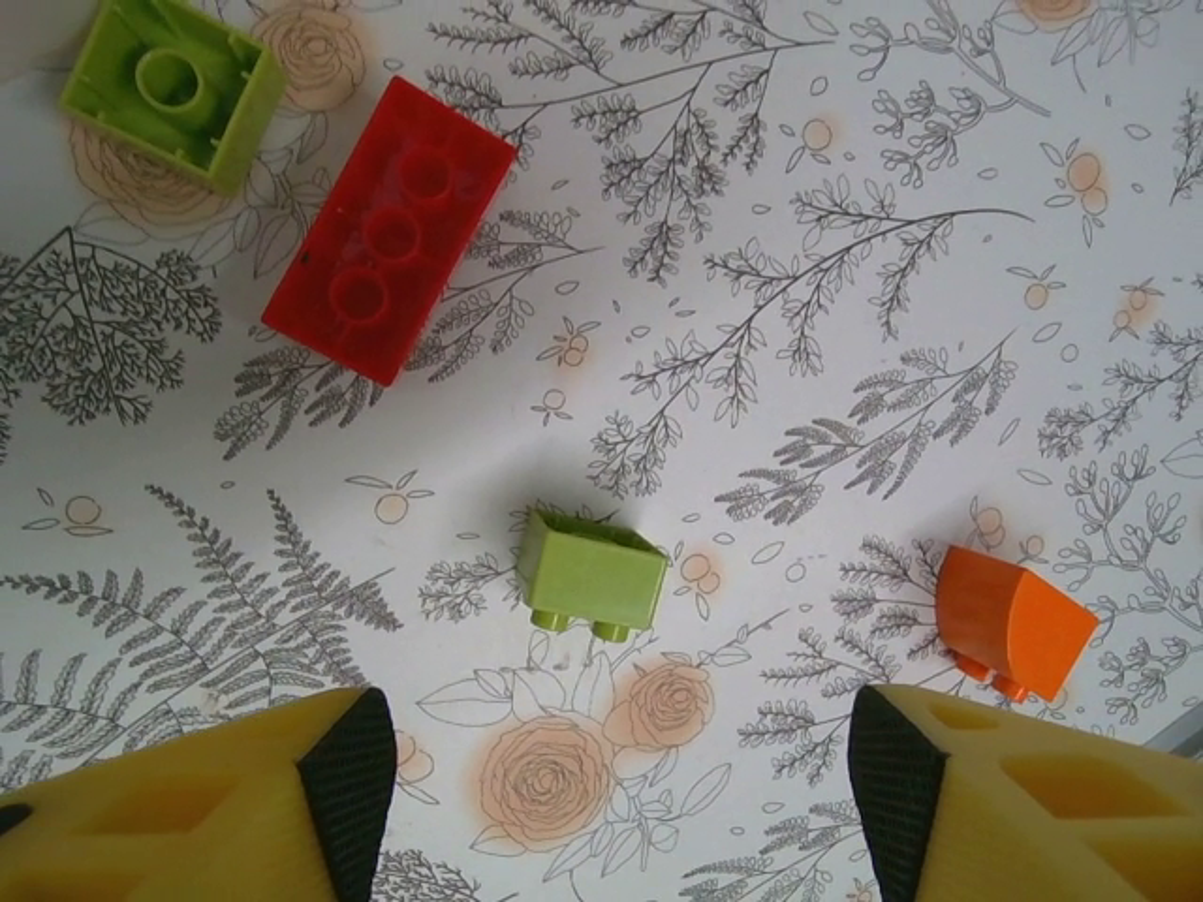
The side of the image the orange lego at (1004, 621) must move toward to reach the red lego at (420, 179) is the left.
The way the light green lego at (170, 79) must go, vertically in the frame, to land at the orange lego at (1004, 621) is down.
As the camera sees it, getting the red lego at (420, 179) to the light green lego at (170, 79) takes a move of 5.3 centimeters left, 1.9 centimeters up and 0.9 centimeters back.
